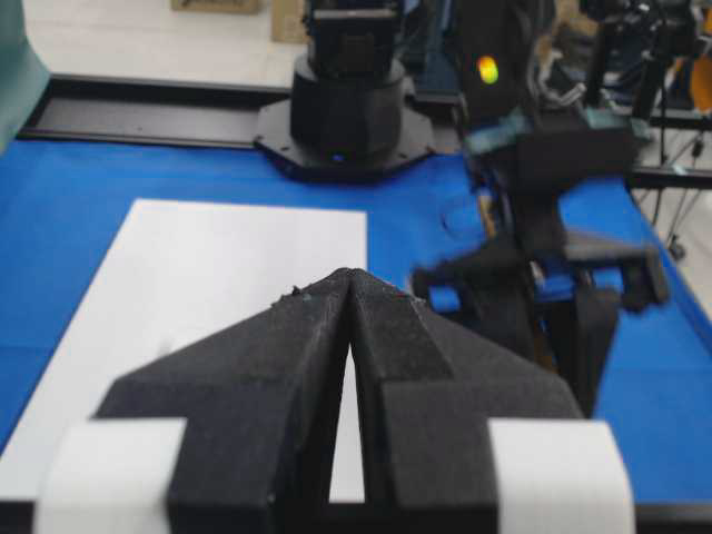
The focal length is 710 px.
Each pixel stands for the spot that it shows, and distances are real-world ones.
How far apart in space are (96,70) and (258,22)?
1.005 m

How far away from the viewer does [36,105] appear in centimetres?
83.3

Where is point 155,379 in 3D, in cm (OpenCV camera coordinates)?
(-2.2, 1.4, 8.3)

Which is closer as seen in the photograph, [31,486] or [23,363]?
[31,486]

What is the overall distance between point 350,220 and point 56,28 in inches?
130.02

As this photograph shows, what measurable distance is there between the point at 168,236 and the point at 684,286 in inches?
17.58

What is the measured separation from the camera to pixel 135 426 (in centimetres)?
7.4

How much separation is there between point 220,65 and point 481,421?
3283mm

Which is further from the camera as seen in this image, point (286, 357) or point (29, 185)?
point (29, 185)

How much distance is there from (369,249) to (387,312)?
511 millimetres

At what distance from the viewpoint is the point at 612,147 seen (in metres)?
0.317

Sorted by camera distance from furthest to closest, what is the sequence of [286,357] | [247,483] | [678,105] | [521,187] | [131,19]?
[131,19], [678,105], [521,187], [286,357], [247,483]

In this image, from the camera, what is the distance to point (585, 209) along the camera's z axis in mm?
719

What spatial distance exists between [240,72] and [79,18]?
106.9 centimetres

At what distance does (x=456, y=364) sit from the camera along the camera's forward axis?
0.095 metres

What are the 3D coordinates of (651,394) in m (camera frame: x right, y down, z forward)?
(0.219, 0.094, 0.505)

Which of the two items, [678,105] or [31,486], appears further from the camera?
[678,105]

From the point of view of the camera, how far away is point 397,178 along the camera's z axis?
748mm

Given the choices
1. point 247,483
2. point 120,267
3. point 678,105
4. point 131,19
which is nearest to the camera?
point 247,483

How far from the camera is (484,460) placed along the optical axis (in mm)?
70

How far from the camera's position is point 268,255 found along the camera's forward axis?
612mm

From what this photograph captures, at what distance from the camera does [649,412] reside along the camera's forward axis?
0.490m

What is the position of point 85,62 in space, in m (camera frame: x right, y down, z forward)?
(-1.134, -0.877, 3.093)
